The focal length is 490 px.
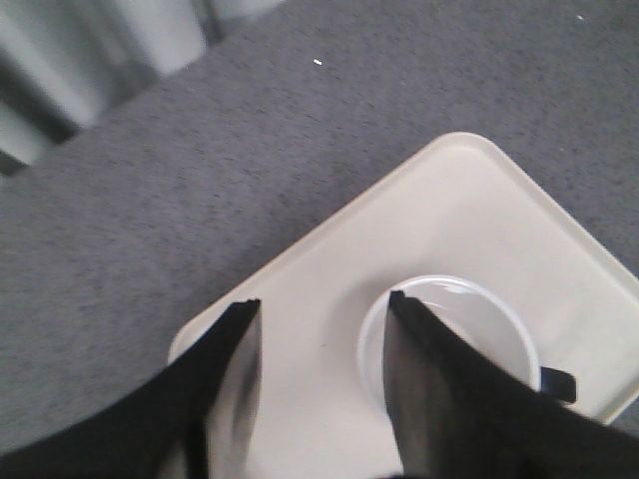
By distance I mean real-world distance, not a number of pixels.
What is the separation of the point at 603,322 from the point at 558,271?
0.145 ft

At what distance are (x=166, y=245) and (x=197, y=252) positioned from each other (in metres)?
0.026

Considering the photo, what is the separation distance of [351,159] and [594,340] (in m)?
0.220

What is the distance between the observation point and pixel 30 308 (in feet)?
1.213

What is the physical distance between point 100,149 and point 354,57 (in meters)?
0.234

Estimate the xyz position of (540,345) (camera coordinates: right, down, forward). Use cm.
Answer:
(15.3, 8.9, 34.2)

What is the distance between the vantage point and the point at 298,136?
16.27 inches

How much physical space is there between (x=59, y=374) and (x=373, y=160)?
28.4cm

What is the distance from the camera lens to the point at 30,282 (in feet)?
1.237

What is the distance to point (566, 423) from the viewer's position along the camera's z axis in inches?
2.62

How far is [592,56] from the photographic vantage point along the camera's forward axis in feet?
1.413

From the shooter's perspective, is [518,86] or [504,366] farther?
[518,86]

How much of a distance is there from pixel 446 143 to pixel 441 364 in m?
0.329

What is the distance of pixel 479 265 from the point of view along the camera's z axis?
0.364m

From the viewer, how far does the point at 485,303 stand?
11.03 inches

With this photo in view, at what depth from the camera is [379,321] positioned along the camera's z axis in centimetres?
32.0

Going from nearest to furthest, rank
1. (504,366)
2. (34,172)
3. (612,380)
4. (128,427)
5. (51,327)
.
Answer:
1. (128,427)
2. (504,366)
3. (612,380)
4. (51,327)
5. (34,172)

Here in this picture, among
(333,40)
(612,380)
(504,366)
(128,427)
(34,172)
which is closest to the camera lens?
(128,427)

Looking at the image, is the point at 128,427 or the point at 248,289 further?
the point at 248,289

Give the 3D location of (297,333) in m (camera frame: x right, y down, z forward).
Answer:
(-0.017, 0.084, 0.352)

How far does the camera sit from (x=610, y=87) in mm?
419

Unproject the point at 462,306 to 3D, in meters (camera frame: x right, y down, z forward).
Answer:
(0.088, 0.055, 0.303)

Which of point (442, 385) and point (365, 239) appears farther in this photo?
point (365, 239)
